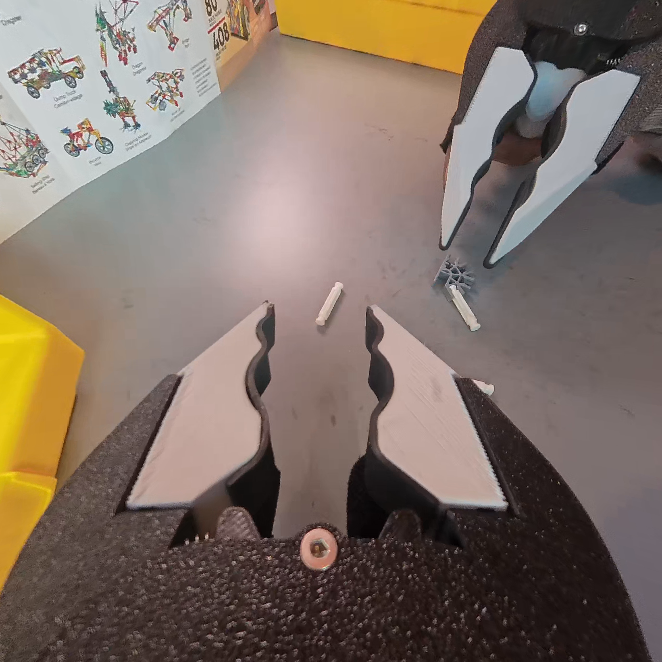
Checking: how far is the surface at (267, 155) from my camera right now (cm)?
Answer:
roughly 30.2 centimetres
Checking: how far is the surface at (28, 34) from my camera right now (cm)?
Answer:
roughly 21.1 centimetres
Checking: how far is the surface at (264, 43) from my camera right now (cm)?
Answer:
roughly 42.6 centimetres
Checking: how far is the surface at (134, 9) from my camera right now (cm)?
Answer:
roughly 25.5 centimetres
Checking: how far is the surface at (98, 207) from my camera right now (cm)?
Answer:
roughly 26.3 centimetres
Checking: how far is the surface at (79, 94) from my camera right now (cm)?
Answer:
roughly 24.6 centimetres
